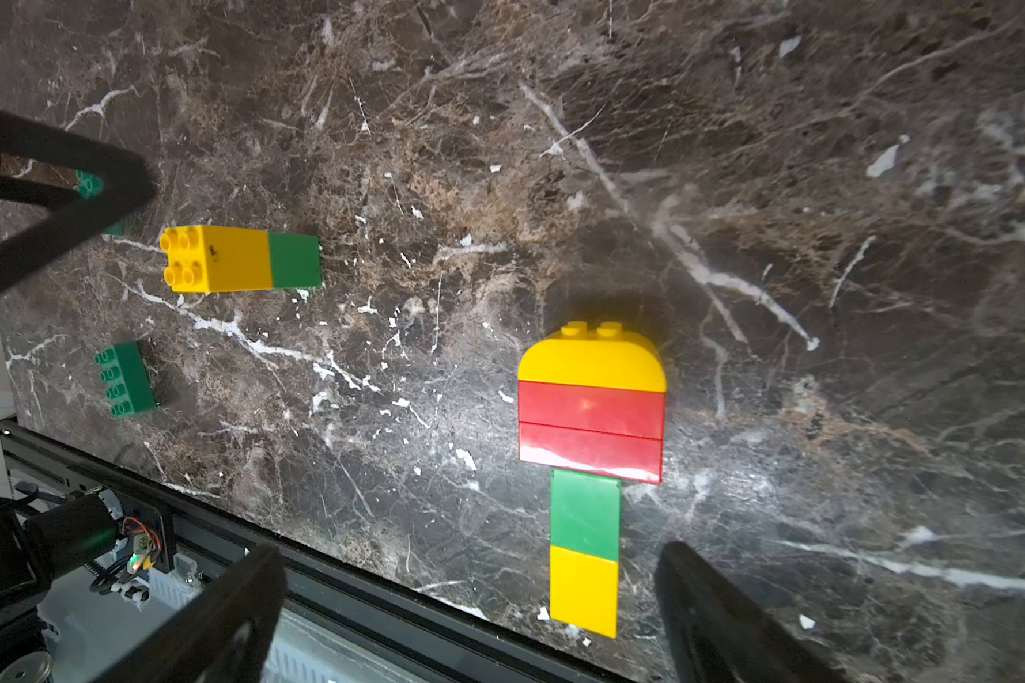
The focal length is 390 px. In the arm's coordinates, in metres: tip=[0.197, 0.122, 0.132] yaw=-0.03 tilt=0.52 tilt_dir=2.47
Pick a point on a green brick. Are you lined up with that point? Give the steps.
Green brick: at (585, 505)
Going straight down, the gripper lands at: (557, 429)
Error right in the image ≈ 0.014 m
Error up in the image ≈ -0.033 m
Image right, in the arm's axes = (cos(yaw), sin(yaw)) = (cos(-0.03), sin(-0.03)) = (1.000, -0.030)
Image up, in the arm's axes = (-sin(yaw), cos(yaw)) = (0.030, 1.000)
Move = error right · image right + error up · image up = 0.014 · (1.000, -0.030) + (-0.033) · (0.030, 1.000) = (0.013, -0.033) m
Target = tip + move = (0.197, 0.122) + (0.013, -0.033) = (0.210, 0.089) m
Length of the move = √(0.013² + (-0.033)²) = 0.035 m
Lined up (within 0.02 m)? 0.035 ≥ 0.02, so no
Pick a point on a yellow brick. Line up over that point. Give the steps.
Yellow brick: at (581, 574)
Going straight down, the gripper lands at: (557, 429)
Error right in the image ≈ 0.014 m
Error up in the image ≈ -0.067 m
Image right, in the arm's axes = (cos(yaw), sin(yaw)) = (cos(-0.03), sin(-0.03)) = (1.000, -0.030)
Image up, in the arm's axes = (-sin(yaw), cos(yaw)) = (0.030, 1.000)
Move = error right · image right + error up · image up = 0.014 · (1.000, -0.030) + (-0.067) · (0.030, 1.000) = (0.012, -0.067) m
Target = tip + move = (0.197, 0.122) + (0.012, -0.067) = (0.209, 0.055) m
Length of the move = √(0.012² + (-0.067)²) = 0.068 m
Lined up before moving (within 0.02 m)? 0.068 ≥ 0.02, so no
